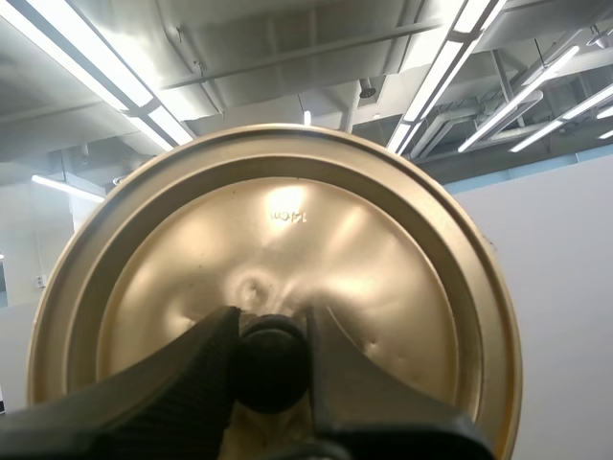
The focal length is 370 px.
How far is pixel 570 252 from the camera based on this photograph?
57.6 centimetres

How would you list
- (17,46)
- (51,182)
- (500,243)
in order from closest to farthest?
1. (500,243)
2. (17,46)
3. (51,182)

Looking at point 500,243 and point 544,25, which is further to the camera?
point 544,25

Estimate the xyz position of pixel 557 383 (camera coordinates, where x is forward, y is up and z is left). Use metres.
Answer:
(0.556, -0.234, -0.369)

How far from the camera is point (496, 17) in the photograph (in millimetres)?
2235

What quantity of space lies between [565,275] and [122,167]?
389.9 cm

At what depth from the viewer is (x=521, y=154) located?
17.263 feet

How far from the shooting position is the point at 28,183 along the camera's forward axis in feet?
12.143

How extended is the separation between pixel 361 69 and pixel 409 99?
164.3 cm

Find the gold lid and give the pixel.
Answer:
(383, 278)

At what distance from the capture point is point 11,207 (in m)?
3.684

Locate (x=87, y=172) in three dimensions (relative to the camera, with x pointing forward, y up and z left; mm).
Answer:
(3607, 557, 2204)

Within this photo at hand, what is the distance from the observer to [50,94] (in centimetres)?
213.1

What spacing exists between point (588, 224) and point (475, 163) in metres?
5.150

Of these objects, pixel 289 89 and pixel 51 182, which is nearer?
pixel 289 89

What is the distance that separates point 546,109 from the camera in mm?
4649

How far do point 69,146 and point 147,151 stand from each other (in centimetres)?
70.5

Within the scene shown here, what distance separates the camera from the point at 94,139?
275.6 cm
